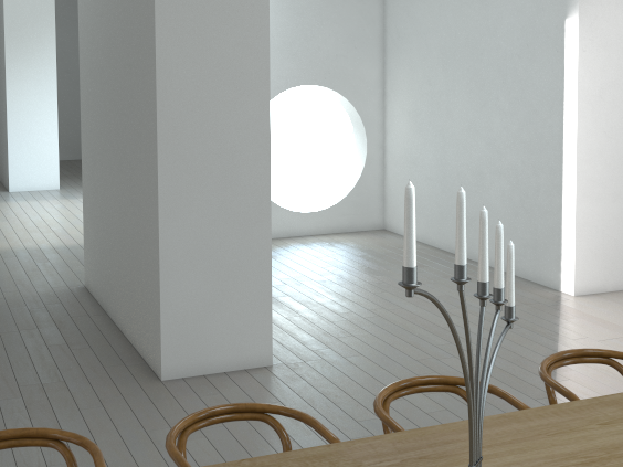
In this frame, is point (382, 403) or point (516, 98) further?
point (516, 98)

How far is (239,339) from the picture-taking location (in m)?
6.11

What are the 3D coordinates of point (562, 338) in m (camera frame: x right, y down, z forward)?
(1.71, 0.71, 6.74)

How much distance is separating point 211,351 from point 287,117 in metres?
11.9

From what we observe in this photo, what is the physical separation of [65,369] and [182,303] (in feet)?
2.95

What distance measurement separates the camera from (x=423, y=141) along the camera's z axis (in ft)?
32.6

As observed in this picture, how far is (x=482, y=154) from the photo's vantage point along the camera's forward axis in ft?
29.3

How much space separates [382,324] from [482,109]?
270 cm

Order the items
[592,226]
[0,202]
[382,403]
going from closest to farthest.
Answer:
[382,403] < [592,226] < [0,202]

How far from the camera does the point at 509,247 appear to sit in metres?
2.70

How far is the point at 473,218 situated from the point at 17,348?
14.4 ft

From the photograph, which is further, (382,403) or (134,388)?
(134,388)

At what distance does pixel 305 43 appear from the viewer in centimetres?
1020

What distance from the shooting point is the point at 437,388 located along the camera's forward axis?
12.2 feet

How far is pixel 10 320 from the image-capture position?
7.31 meters

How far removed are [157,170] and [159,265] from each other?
0.56 metres

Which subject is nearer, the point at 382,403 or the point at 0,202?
the point at 382,403

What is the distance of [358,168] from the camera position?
35.5 feet

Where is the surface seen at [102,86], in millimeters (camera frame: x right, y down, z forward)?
(-1544, -1083, 7174)

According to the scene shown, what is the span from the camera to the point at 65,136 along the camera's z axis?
18.3 m

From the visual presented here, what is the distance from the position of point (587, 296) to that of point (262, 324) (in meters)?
3.04

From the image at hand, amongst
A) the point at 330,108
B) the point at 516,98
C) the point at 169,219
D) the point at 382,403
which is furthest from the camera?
the point at 330,108

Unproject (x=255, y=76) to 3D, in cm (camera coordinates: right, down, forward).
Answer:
(-34, -95, 587)
